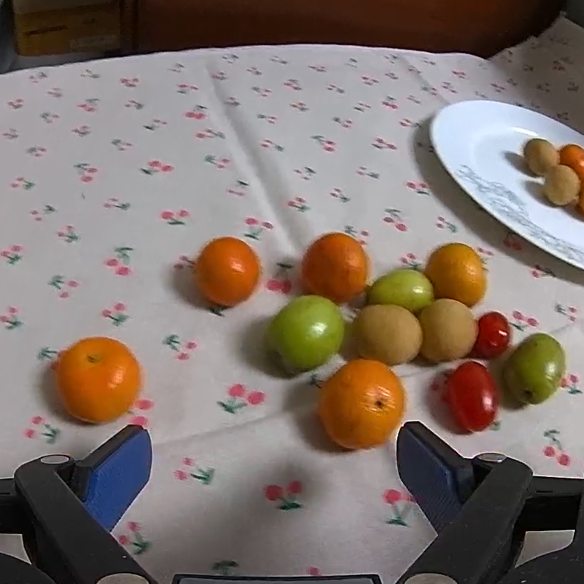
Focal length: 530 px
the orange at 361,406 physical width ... 3.4cm
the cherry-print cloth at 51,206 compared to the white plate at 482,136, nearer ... The cherry-print cloth
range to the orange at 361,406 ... 18.2cm
